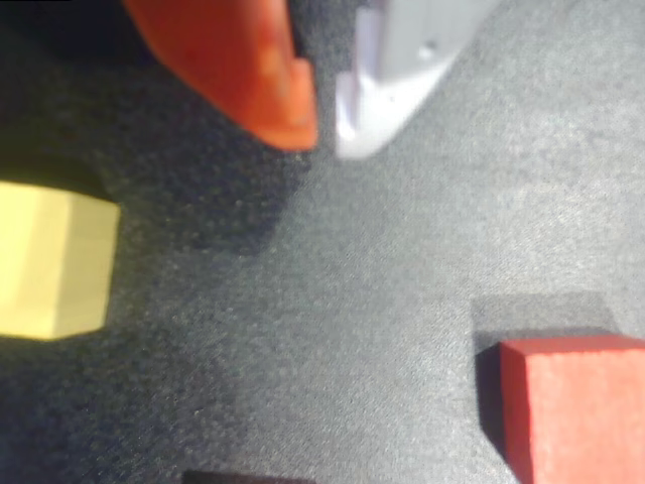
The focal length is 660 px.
Compute the depth of the surface at (65, 366) in camera coordinates. [cm] Answer: In this image, the depth of the surface at (65, 366) is roughly 16.3 centimetres.
How far away from the viewer does the surface at (363, 390) sit, in cm? Answer: From where the picture was taken, the surface at (363, 390) is about 16.0 centimetres away.
How long would a straight line from the surface at (65, 366) to the surface at (388, 421) be, in cm? Answer: Taking depth into account, the surface at (65, 366) and the surface at (388, 421) are 8.3 centimetres apart.
How much is the distance from the surface at (92, 71) to the surface at (469, 322), in cm? Answer: The direct distance between the surface at (92, 71) and the surface at (469, 322) works out to 11.6 centimetres.
